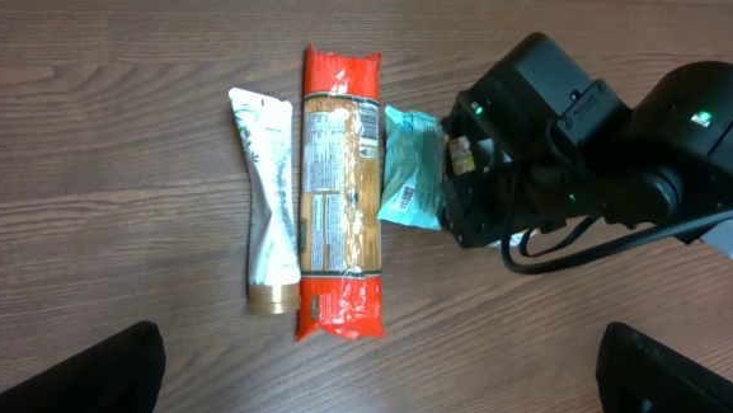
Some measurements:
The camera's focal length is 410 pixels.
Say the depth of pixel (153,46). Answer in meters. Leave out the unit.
0.412

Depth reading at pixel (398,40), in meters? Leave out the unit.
0.491

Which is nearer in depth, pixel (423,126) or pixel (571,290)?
pixel (423,126)

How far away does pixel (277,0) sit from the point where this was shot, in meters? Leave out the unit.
0.454

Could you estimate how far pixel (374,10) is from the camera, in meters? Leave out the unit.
0.486

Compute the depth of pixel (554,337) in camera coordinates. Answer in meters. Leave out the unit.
0.505

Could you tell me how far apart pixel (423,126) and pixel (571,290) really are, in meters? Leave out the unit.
0.287

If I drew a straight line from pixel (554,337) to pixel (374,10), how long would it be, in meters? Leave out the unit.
0.454

